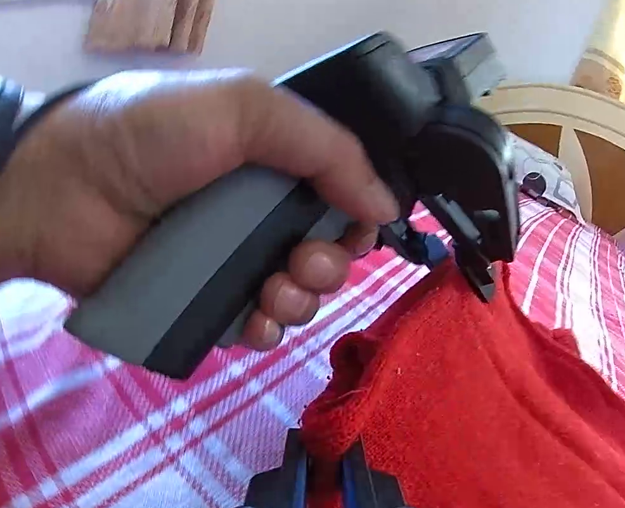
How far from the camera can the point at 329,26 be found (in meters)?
1.664

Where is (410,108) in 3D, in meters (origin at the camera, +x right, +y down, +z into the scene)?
(0.029, -0.045, 0.110)

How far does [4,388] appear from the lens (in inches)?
5.30

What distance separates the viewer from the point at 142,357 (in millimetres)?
93

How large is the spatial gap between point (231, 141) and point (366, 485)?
0.311 ft

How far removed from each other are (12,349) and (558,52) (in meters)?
1.938

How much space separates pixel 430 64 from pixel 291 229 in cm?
7.6

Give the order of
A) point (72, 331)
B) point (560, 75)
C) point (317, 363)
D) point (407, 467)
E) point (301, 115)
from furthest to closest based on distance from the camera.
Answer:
point (560, 75) → point (317, 363) → point (407, 467) → point (301, 115) → point (72, 331)

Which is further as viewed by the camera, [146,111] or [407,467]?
[407,467]

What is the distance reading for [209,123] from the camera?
9.4cm

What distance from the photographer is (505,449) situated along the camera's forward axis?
0.158 meters

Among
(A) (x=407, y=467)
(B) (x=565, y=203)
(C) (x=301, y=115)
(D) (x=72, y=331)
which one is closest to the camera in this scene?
(D) (x=72, y=331)

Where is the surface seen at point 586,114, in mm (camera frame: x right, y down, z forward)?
(1091, -646, 1243)

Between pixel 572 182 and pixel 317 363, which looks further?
pixel 572 182

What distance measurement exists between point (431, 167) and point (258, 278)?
6.7 centimetres

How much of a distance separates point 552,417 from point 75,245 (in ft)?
0.808

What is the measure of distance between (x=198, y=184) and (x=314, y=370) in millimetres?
139

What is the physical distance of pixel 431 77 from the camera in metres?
0.119

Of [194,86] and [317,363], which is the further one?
[317,363]

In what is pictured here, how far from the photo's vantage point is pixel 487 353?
20.9 centimetres

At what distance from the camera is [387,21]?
1778mm

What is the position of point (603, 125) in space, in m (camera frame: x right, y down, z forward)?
(1.146, -0.599, 1.204)

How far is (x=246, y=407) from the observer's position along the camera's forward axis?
173mm
